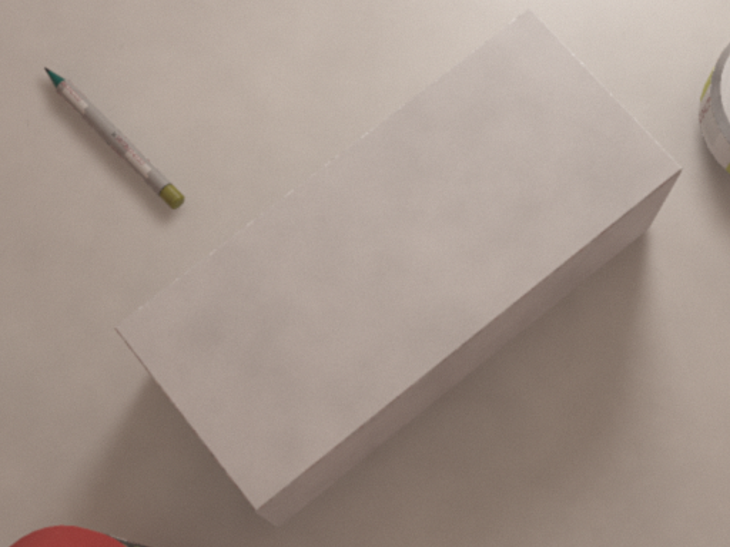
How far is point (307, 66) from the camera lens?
0.67 meters

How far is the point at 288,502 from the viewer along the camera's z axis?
56.4 centimetres

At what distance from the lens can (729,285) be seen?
2.074ft

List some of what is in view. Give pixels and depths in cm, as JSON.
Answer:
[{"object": "pen", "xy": [117, 141], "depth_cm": 65.7}]

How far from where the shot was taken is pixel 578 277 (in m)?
0.61

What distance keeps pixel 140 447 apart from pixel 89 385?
1.64 inches

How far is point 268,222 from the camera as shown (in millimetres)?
560

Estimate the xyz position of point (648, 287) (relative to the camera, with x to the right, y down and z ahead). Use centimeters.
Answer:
(14.1, 0.7, 63.4)

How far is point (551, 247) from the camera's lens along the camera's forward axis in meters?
0.55

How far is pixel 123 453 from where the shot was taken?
0.62 meters

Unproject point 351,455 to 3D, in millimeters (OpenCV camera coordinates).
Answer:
(-6, 83, 578)

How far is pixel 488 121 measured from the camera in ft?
1.86

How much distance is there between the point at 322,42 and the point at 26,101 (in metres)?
0.16
